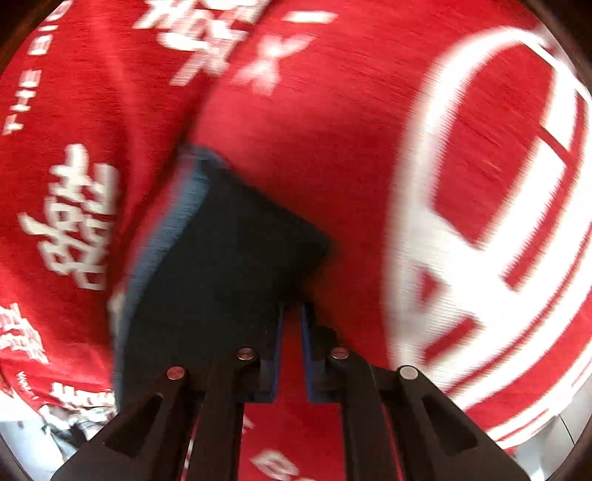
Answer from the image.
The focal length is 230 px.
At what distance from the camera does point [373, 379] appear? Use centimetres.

6.5 cm or so.

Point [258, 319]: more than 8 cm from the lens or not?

yes

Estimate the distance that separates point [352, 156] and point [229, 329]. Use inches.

Around 5.1 in.

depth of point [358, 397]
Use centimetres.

Depth: 5.8 cm.

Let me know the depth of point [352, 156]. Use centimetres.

Roughly 11.1 cm.

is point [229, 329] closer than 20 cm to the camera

yes

